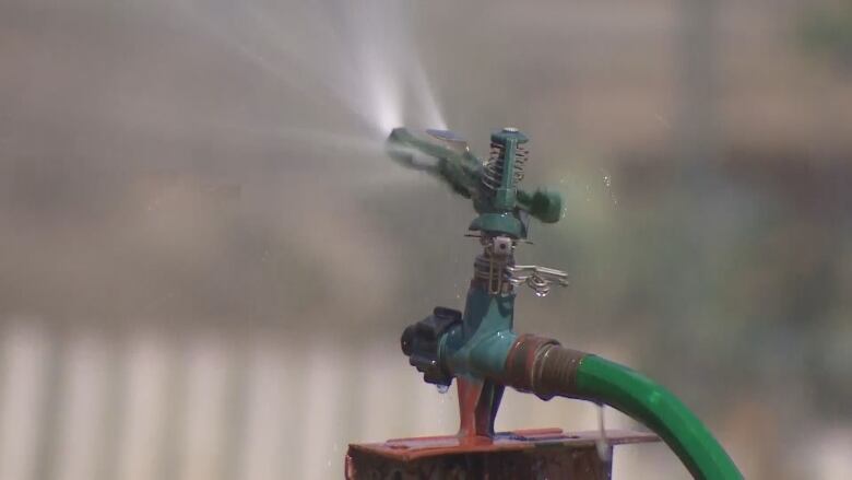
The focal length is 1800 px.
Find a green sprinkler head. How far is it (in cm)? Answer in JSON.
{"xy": [481, 176], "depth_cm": 84.0}
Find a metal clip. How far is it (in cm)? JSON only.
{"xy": [536, 278], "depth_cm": 84.6}
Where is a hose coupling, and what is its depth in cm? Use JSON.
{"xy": [542, 366], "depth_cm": 80.7}
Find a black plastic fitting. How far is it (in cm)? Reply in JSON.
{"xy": [428, 343], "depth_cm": 85.4}
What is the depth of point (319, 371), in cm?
105.6
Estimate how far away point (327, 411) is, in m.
1.062
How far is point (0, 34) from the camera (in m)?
1.002
